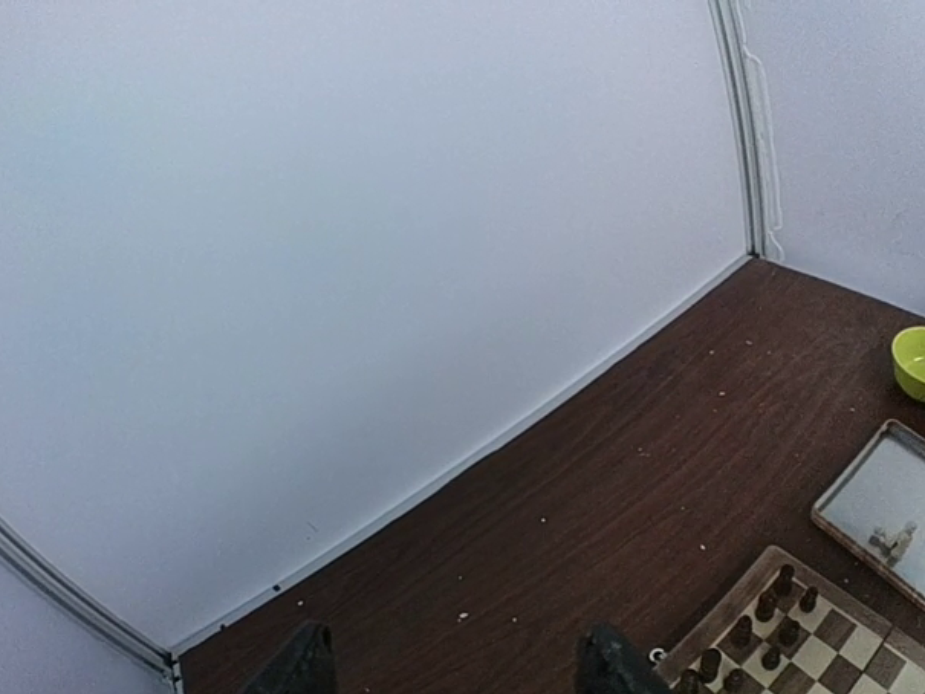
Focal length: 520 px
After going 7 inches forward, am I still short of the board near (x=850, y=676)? No.
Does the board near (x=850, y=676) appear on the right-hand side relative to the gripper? Yes.
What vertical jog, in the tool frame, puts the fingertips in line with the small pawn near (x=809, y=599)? Down: 21 centimetres.
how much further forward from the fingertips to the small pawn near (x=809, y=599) Around 17 centimetres.
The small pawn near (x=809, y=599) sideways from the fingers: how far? Right: 29 centimetres.
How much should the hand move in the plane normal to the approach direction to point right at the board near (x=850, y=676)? Right: 31 centimetres, down: 24 centimetres.
